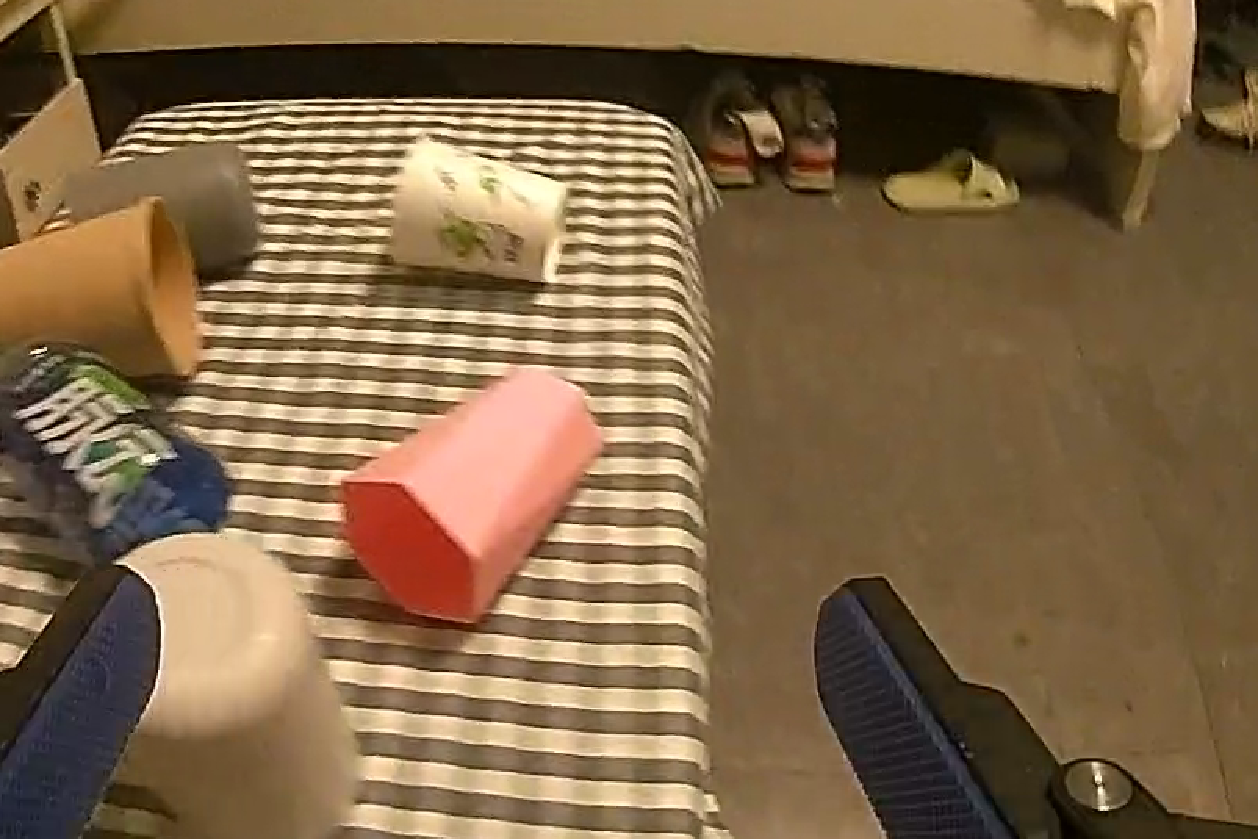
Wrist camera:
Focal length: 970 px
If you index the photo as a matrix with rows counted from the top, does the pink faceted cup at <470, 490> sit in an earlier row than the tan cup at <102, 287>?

no

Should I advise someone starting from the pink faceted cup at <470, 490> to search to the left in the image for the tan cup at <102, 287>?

yes

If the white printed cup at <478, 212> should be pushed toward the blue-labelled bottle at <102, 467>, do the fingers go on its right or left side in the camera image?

right

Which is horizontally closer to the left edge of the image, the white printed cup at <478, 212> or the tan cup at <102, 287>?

the tan cup

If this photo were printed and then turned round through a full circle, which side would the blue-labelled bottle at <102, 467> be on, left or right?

left

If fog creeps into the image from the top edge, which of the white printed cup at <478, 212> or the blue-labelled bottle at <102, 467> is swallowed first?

the white printed cup

